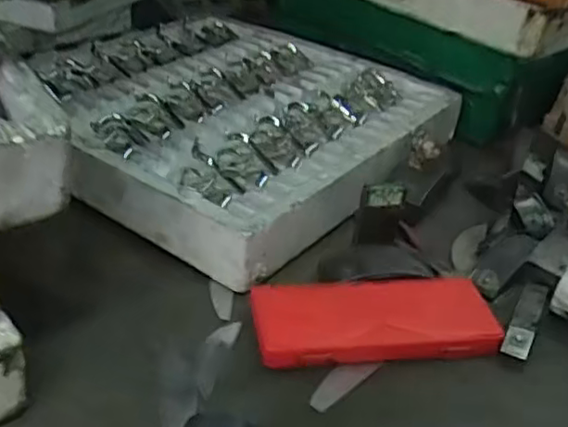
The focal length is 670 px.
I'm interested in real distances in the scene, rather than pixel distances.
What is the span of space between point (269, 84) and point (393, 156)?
0.861 ft

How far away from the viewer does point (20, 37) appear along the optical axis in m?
2.152

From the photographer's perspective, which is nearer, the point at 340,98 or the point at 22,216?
the point at 22,216

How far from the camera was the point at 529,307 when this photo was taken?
760 mm

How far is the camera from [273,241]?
743mm

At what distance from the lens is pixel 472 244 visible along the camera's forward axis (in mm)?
904

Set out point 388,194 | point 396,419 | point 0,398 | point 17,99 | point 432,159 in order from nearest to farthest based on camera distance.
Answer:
point 17,99
point 0,398
point 396,419
point 388,194
point 432,159

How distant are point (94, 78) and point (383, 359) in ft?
2.131

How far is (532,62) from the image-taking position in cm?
108.1

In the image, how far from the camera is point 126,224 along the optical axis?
2.736 feet

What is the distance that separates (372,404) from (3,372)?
0.341m

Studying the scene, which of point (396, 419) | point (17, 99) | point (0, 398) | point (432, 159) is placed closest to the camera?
point (17, 99)

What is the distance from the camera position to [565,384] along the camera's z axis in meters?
0.691

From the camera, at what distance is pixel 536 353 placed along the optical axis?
71.1 cm

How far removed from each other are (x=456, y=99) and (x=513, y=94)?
8.8 centimetres

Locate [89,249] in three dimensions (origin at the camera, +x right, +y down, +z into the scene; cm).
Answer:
(-23.6, 4.4, 79.3)

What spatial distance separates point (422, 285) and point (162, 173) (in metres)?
0.334

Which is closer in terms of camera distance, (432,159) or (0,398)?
(0,398)

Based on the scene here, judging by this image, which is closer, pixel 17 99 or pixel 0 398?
pixel 17 99

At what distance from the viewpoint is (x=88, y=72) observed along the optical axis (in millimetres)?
1033

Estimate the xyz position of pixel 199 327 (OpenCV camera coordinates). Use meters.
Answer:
(-0.093, 0.125, 0.724)

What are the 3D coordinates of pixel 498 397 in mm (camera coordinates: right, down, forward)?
(215, 185, 678)

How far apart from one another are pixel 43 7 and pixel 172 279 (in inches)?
60.71
